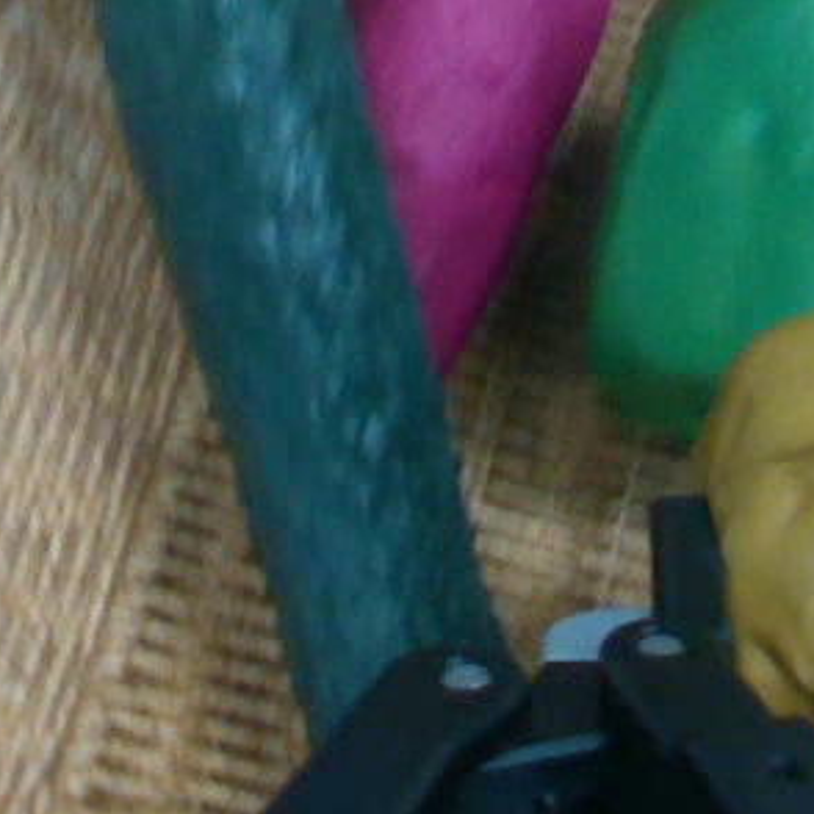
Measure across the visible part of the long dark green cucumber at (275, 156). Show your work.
True size ≈ 3.7 cm
Edges: (142, 187), (374, 134)
Size in the image = √((374 − 142)² + (187 − 134)²) = 238 px
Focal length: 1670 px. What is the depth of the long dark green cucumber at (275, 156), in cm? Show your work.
Distance = focal length × true size ÷ size in the image = 1670 × 3.7 ÷ 238 = 26.0 cm
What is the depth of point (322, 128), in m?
0.25
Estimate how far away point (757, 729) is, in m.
0.12
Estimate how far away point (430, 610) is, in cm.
25.7
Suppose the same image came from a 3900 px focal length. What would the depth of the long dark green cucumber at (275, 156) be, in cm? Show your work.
Distance = focal length × true size ÷ size in the image = 3900 × 3.7 ÷ 238 = 60.6 cm
